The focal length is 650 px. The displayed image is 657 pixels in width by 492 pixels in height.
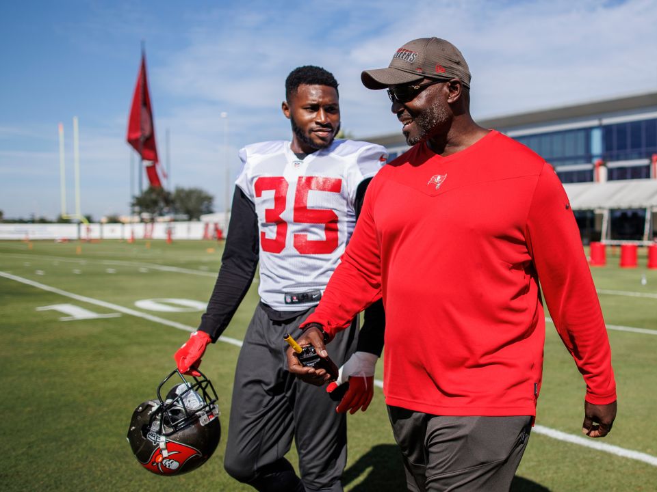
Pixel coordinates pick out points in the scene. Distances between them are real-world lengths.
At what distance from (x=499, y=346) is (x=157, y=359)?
5805 millimetres

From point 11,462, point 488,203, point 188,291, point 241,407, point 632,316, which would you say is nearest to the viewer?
point 488,203

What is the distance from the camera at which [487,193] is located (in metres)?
2.17

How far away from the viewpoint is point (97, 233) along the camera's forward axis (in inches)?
2329

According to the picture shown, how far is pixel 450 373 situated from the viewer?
220 cm

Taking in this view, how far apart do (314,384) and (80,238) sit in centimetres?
5726

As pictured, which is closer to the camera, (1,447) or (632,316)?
(1,447)

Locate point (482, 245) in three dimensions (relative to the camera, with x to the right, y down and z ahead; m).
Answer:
(0.51, 0.00, 2.15)

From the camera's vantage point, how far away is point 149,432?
3040mm

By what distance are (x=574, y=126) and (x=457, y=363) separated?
1969 inches

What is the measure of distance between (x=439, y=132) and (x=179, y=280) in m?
14.8

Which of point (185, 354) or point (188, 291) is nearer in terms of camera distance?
point (185, 354)

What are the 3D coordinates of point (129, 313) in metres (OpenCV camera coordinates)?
(-3.30, 1.13, 10.73)

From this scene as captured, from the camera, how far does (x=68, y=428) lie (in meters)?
4.95

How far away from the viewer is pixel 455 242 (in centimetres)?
218

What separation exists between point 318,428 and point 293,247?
86 cm

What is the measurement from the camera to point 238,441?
119 inches

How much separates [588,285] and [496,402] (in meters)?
0.50

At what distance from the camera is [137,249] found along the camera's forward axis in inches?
1365

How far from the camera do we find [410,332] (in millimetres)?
2285

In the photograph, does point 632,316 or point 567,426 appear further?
point 632,316

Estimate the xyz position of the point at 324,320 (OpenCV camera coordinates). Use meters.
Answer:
(-0.02, 0.29, 2.54)

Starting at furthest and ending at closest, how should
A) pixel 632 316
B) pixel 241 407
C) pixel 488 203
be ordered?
pixel 632 316 > pixel 241 407 > pixel 488 203
